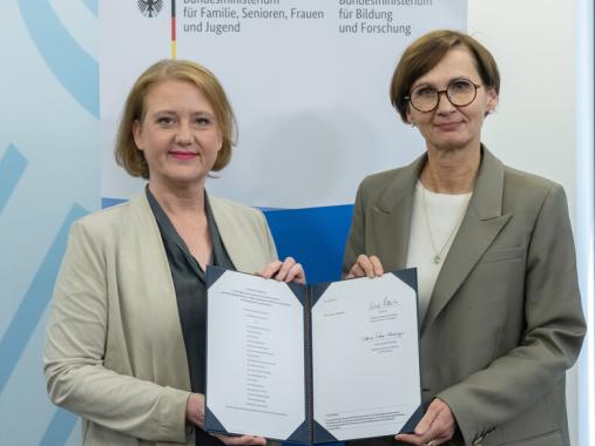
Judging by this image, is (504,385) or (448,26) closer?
(504,385)

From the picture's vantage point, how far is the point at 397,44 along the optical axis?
322cm

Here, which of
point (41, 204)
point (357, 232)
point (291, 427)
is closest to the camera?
point (291, 427)

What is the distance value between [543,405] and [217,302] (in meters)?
0.90

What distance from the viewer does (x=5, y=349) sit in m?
3.36

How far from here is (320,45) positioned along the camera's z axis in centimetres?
322

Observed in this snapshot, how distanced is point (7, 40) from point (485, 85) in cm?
170

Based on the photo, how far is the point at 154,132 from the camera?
2545mm

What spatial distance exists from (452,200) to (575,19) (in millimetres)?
1358

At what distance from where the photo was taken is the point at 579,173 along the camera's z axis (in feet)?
11.8

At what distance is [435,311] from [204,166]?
2.39 ft

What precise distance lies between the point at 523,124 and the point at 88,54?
1618 millimetres

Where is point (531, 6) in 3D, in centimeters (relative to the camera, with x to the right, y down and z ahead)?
(87, -81, 356)

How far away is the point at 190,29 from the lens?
3.19 m

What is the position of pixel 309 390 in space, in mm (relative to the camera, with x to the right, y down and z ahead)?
(29, 420, 2392)

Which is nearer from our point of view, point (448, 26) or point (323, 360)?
point (323, 360)

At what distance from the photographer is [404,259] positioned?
2568 millimetres

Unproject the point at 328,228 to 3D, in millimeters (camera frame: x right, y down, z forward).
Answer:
(104, 18, 3248)

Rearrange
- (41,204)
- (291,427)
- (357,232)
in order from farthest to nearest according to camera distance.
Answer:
1. (41,204)
2. (357,232)
3. (291,427)

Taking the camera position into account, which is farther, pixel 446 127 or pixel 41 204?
pixel 41 204

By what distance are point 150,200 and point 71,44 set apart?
3.42 ft

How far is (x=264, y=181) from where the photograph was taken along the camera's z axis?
3.22 meters

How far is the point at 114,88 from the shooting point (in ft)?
10.4
